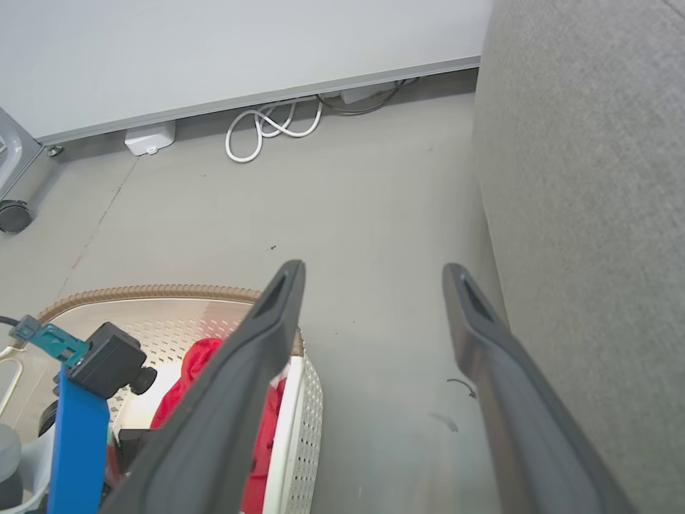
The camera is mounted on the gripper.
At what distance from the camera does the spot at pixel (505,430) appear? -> 61 millimeters
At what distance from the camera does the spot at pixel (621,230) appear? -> 121 millimeters
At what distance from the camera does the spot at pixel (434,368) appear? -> 386 millimeters
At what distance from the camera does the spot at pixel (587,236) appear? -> 141 millimeters
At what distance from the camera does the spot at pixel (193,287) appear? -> 323 millimeters
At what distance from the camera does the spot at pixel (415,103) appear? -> 661 millimeters
